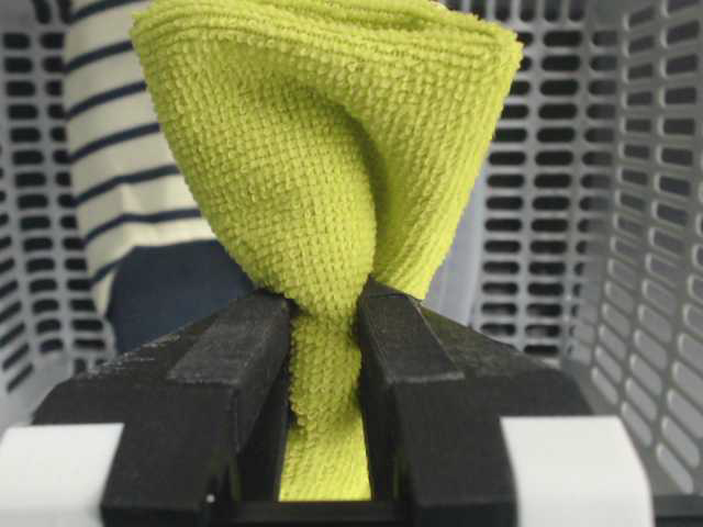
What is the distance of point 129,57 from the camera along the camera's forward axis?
279 millimetres

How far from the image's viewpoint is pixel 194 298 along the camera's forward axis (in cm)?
29.6

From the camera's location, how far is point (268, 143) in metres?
0.130

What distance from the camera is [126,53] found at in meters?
0.279

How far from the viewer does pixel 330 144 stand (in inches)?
5.24
